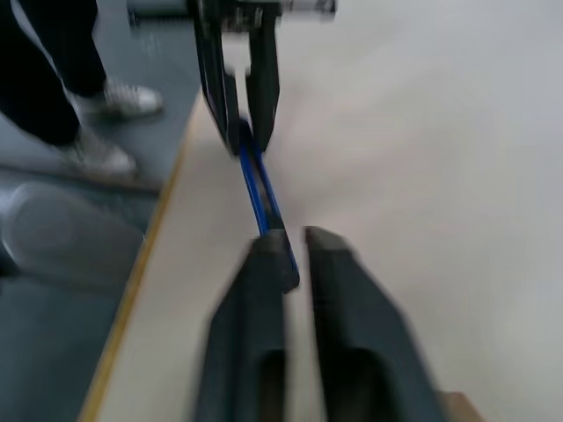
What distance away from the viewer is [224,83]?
16.8 centimetres

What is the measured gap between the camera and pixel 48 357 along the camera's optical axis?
0.827 metres

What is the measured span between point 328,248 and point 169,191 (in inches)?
5.79

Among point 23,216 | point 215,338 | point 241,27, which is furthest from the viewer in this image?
point 23,216

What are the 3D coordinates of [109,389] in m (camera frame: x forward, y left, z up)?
(0.160, 0.078, -0.083)

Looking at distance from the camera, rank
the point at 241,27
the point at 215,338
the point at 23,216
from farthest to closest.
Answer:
1. the point at 23,216
2. the point at 241,27
3. the point at 215,338

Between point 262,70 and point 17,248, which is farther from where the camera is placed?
point 17,248

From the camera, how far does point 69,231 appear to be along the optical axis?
0.332 m

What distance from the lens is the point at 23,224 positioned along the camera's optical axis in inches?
11.45

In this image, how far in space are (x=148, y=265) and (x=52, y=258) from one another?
203mm

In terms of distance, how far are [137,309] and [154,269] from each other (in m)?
0.022

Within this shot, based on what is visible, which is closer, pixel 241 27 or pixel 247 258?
pixel 247 258

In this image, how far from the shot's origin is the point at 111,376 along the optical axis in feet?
0.523

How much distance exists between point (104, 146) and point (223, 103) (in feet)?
3.248

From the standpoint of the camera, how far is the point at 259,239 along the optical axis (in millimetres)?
87

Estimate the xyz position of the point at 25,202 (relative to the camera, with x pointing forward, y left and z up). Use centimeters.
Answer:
(29.1, 21.3, 0.7)

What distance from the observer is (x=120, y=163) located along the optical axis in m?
1.014

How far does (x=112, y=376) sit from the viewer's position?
15.9 cm

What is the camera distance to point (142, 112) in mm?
1131

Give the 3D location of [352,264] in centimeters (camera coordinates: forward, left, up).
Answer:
(7.6, -1.7, -1.2)

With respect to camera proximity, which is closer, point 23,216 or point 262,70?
point 262,70

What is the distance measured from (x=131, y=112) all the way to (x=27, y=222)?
0.940 m

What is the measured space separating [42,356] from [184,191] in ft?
2.902
